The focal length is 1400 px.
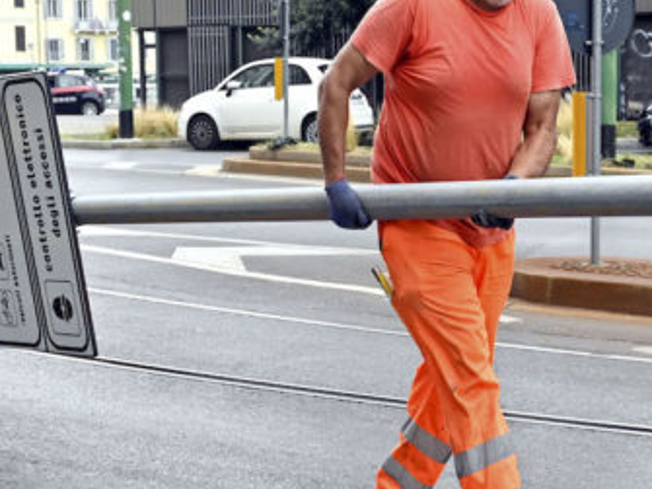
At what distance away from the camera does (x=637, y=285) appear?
8563mm

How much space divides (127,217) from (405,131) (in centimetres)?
100

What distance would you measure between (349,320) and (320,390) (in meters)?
1.92

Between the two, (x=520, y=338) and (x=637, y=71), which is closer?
(x=520, y=338)

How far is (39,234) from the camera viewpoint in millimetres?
4704

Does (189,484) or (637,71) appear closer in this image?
(189,484)

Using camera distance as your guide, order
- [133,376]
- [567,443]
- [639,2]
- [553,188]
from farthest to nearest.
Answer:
1. [639,2]
2. [133,376]
3. [567,443]
4. [553,188]

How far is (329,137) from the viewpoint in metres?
4.12

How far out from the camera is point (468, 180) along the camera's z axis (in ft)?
13.4

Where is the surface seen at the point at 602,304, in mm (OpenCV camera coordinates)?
(1719, 376, 8676)

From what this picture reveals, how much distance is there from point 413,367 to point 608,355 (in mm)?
1062

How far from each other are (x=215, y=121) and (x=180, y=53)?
1229cm

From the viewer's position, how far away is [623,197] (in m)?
3.39

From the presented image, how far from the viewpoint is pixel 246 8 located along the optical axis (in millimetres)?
34255

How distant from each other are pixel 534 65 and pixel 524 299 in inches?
199

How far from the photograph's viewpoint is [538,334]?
25.8ft

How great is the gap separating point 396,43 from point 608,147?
12905 mm

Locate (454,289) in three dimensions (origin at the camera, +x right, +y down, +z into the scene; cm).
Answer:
(37, 13, 398)

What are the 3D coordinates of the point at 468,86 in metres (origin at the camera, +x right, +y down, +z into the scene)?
(0.41, -0.46, 4.01)

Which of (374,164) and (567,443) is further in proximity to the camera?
(567,443)

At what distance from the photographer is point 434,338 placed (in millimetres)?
3981

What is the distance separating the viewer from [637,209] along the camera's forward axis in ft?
11.0

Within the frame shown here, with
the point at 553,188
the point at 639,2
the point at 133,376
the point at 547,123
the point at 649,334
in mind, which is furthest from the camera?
the point at 639,2
